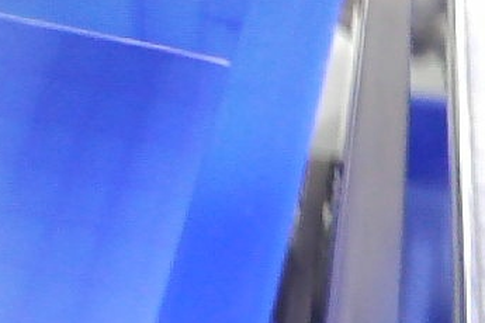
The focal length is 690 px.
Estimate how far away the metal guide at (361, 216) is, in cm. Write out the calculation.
Physical size ≈ 3.7 cm
Opposite edges: (336, 216), (403, 218)
Size in pixels = √((403 - 336)² + (218 - 216)²) = 67 px
Depth = focal length × physical size / size in pixels = 690 × 3.7 / 67 = 38.1 cm
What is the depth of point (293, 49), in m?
0.177
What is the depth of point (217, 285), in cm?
14.3
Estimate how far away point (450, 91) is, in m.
0.510
